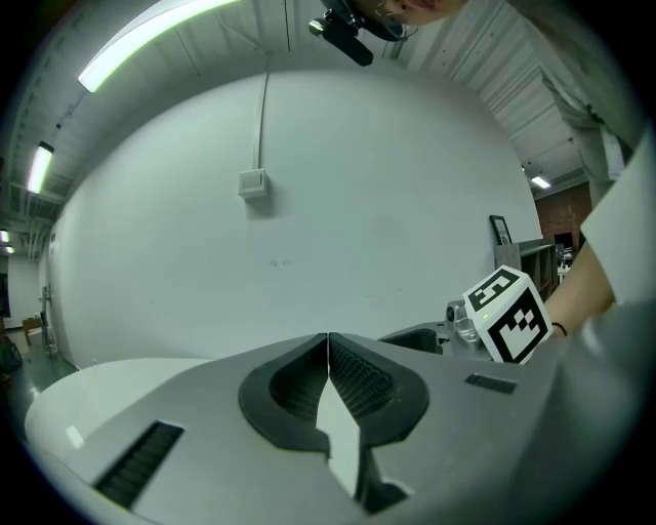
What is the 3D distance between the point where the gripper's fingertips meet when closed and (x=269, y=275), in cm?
39.4

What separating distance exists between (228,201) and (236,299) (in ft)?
1.098

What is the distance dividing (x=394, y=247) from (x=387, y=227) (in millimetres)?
71

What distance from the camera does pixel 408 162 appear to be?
512 mm

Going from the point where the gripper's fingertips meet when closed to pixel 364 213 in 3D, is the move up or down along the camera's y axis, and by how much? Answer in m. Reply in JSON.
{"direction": "up", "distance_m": 0.207}

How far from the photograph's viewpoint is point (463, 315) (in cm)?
14.0

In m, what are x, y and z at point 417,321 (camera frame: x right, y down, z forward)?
(0.308, 0.208, 0.470)

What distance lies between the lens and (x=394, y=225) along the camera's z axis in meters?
0.489

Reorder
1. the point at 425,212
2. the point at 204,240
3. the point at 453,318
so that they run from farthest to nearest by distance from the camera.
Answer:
the point at 425,212
the point at 204,240
the point at 453,318

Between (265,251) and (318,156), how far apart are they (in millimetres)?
378

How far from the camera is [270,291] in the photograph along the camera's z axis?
0.453m

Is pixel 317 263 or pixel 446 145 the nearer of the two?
pixel 317 263

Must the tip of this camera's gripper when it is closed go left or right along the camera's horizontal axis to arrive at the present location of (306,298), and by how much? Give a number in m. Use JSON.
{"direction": "left", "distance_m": 0.072}

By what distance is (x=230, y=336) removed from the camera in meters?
0.438

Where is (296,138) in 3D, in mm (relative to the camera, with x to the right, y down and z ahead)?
(-118, -460, 488)

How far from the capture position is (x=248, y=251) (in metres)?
0.456

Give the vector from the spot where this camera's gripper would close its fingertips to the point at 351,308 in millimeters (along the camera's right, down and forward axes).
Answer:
(62, 92, 353)

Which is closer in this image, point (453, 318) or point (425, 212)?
point (453, 318)

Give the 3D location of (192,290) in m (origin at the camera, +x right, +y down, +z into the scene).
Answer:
(-0.479, 0.105, 0.437)

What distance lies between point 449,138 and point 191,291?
133.8 centimetres

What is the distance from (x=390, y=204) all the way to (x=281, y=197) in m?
0.365

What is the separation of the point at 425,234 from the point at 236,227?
2.137 ft

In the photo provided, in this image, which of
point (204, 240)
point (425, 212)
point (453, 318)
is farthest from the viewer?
point (425, 212)

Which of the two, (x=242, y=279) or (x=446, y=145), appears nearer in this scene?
(x=242, y=279)

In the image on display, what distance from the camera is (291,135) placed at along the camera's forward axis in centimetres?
48.8

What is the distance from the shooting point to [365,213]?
1.587ft

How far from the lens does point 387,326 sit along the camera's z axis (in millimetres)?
465
